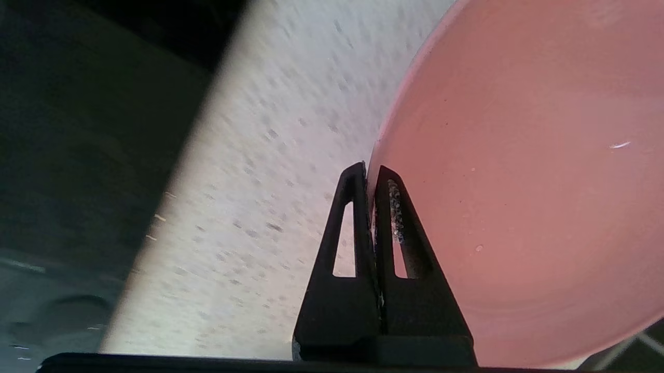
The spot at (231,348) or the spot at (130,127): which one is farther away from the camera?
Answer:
spot at (231,348)
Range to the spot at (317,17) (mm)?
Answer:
122
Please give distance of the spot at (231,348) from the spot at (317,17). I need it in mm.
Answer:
161
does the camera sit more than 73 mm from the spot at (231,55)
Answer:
yes
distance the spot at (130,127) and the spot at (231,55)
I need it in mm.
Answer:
45
